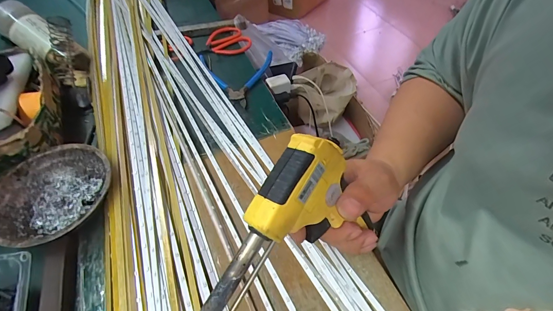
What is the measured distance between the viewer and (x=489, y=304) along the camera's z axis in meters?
0.225

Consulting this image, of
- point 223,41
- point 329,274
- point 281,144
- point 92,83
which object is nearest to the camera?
point 329,274

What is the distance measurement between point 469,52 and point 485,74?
0.048 metres

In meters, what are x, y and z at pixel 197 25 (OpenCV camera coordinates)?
(-0.153, -0.252, 0.560)

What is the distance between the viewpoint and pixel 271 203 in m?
0.200

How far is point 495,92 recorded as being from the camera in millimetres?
239

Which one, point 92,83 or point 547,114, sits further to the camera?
point 92,83

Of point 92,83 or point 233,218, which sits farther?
point 92,83

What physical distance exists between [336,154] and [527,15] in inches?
6.98

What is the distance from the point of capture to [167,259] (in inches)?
11.62

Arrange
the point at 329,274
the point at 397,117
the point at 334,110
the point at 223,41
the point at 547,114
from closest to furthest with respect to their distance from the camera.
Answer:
1. the point at 547,114
2. the point at 329,274
3. the point at 397,117
4. the point at 223,41
5. the point at 334,110

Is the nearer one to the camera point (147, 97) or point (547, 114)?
point (547, 114)

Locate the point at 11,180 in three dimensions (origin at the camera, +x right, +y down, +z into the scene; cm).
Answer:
(-30.5, 2.9, 33.2)

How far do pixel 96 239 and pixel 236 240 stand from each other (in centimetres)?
15.8

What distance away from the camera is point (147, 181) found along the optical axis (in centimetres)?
35.1

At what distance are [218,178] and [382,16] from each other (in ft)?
7.289

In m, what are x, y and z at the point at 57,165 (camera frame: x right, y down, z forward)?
(-0.273, 0.012, 0.361)

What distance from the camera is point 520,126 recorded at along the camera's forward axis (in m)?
0.210

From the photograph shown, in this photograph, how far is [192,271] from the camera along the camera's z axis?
0.293 m

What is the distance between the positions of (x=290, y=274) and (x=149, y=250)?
0.483ft

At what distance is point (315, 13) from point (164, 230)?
2.143 meters

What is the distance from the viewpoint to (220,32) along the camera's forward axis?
0.556m

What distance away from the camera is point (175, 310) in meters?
0.268
